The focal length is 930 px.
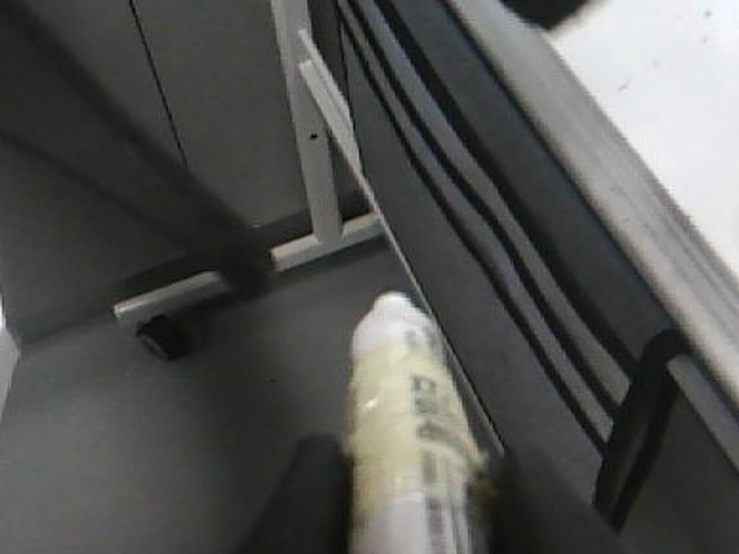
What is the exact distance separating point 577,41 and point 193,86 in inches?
33.11

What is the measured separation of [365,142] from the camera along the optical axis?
69.8 centimetres

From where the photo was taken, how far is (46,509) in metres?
1.308

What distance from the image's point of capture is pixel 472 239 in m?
0.543

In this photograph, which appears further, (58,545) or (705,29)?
(58,545)

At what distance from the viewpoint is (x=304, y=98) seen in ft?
3.530

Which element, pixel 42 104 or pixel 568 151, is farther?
pixel 568 151

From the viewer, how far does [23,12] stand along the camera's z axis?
0.107 metres

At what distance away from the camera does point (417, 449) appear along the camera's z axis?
0.328 feet

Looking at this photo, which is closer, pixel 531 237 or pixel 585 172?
pixel 585 172

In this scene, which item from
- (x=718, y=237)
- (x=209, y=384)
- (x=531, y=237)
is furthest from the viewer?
(x=209, y=384)

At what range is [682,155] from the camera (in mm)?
270

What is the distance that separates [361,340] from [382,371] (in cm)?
1.1

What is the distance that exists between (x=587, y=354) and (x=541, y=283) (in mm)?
43

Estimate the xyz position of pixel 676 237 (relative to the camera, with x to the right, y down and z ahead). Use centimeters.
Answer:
(8.9, -1.1, 26.7)

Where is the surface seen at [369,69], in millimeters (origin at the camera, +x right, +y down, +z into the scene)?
(0, -133, 600)

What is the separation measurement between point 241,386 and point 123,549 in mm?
263

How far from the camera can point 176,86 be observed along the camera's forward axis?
1083 millimetres

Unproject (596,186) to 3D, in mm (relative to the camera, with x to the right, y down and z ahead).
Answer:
(71, -28, 289)

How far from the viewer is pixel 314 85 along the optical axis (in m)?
0.881

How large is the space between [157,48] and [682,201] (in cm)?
85.9

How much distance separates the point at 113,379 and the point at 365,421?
1352 mm

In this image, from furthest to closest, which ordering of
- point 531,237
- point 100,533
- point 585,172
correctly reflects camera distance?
point 100,533
point 531,237
point 585,172
